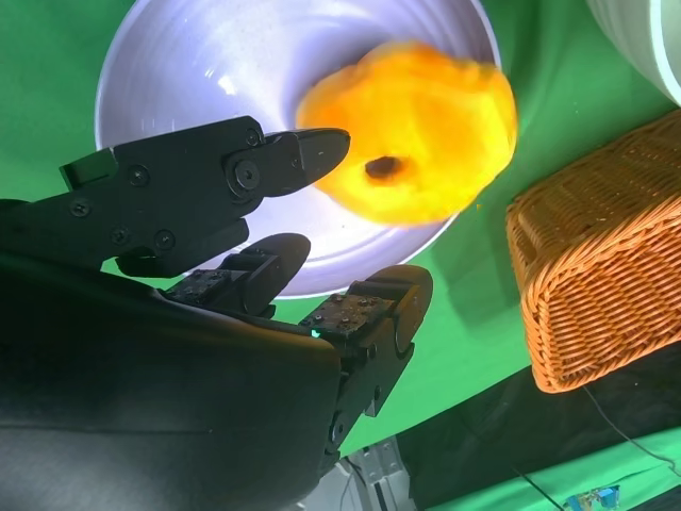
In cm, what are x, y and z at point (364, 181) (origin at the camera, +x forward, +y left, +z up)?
(20.3, -0.9, 3.6)

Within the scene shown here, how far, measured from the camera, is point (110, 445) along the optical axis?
0.07 m

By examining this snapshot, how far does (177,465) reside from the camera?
0.238 feet

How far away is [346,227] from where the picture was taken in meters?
0.26

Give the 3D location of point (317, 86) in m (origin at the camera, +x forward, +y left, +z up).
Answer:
(0.193, 0.013, 0.078)

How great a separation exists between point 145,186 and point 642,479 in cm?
91.5

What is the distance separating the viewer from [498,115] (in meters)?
0.18

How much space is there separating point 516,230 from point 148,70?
0.24 meters

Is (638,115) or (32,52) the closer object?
(32,52)

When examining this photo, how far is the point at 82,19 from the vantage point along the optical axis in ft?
0.53

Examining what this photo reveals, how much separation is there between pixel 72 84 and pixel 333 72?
114mm

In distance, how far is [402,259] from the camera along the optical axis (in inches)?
10.63

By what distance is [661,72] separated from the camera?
14.3 centimetres

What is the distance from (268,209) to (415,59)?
4.56 inches

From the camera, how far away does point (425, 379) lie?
426 millimetres

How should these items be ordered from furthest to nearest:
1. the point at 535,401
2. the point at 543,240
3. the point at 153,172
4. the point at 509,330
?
the point at 535,401, the point at 509,330, the point at 543,240, the point at 153,172

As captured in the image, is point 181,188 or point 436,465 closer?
point 181,188

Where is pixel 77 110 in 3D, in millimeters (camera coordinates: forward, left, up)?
(181, 119, 64)

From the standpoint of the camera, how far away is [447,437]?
768mm

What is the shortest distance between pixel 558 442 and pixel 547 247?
2.016ft

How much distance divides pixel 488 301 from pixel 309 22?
27.4cm

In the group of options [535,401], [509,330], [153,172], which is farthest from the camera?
[535,401]

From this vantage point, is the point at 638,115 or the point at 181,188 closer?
the point at 181,188
